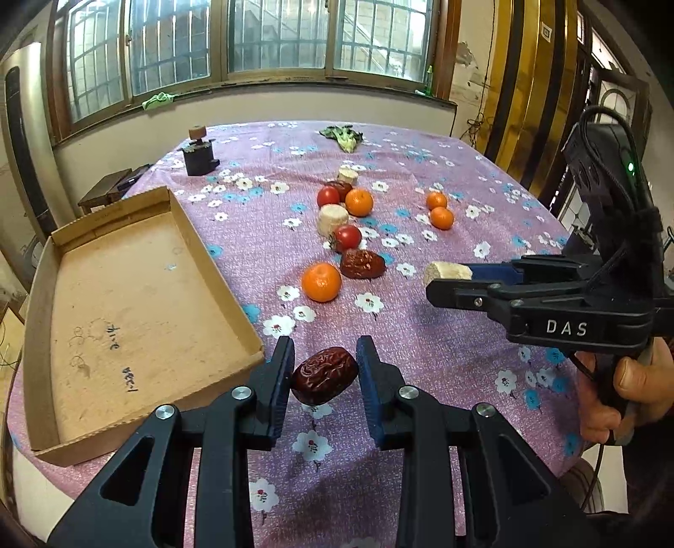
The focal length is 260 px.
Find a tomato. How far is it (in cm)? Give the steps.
Location: (347, 236)
Edges: (333, 238), (361, 238)
Apparent size = 361 - 333 = 28 px
Physical size: about 3.0 cm
Depth = focal length * physical size / apparent size = 260 * 3.0 / 28 = 27.9 cm
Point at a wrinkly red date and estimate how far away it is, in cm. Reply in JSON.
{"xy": [321, 377], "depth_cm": 10.2}
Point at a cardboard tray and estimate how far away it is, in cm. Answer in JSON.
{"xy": [134, 322], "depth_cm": 18.3}
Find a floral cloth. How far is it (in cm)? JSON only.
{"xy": [324, 490], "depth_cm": 11.5}
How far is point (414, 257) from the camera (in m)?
0.280
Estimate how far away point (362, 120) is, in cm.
126.4
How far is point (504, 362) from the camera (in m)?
0.186
